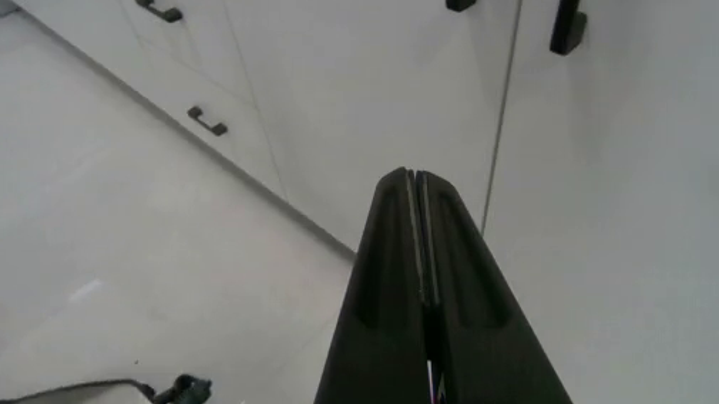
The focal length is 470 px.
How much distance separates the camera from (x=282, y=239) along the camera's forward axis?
93.6 cm

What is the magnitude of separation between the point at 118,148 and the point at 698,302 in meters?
1.204

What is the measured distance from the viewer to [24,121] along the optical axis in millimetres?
1278

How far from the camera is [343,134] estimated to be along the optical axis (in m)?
0.569

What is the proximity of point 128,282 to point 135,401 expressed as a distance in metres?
0.458

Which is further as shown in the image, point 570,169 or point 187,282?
point 187,282

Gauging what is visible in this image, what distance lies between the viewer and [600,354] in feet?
1.552

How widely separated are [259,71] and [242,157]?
0.295 meters

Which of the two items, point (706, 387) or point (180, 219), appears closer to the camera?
point (706, 387)

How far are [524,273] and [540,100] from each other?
21.0 cm

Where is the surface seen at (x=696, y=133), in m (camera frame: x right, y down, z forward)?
(0.206, -0.042, 0.273)

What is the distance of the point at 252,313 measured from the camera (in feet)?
2.761

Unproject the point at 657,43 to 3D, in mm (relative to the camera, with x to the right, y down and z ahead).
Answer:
(173, -92, 260)

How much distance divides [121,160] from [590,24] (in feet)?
3.672

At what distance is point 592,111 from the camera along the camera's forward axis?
31.7 centimetres

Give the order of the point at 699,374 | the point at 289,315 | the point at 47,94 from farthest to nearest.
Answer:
the point at 47,94 > the point at 289,315 > the point at 699,374

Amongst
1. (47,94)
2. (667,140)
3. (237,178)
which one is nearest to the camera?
(667,140)

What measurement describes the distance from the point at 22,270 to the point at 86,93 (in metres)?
0.587

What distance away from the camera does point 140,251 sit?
96.0 centimetres

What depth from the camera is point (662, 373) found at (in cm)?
42.3

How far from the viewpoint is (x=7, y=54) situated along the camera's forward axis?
1512 mm

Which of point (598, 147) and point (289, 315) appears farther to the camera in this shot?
point (289, 315)

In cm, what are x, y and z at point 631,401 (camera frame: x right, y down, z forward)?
(29.0, 21.4, 48.4)
